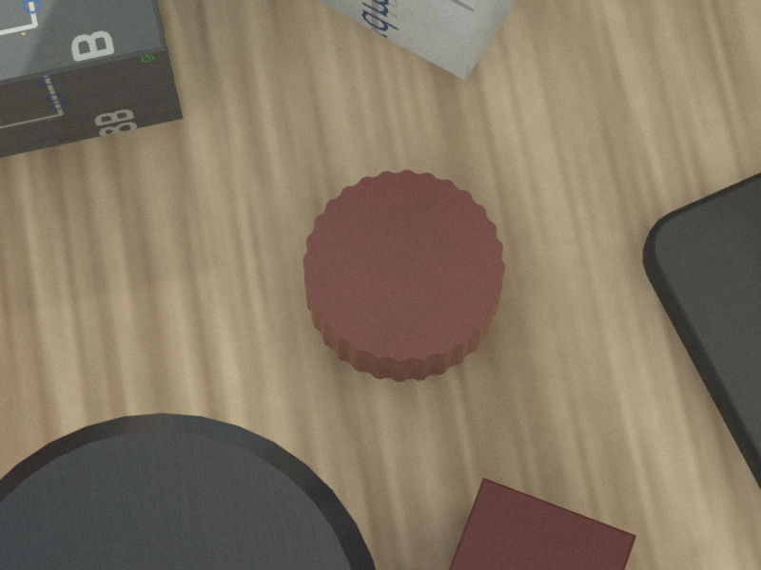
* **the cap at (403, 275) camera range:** 41 centimetres
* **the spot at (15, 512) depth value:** 30 centimetres
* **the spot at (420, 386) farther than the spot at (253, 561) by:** 12 centimetres
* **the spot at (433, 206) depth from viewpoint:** 41 centimetres
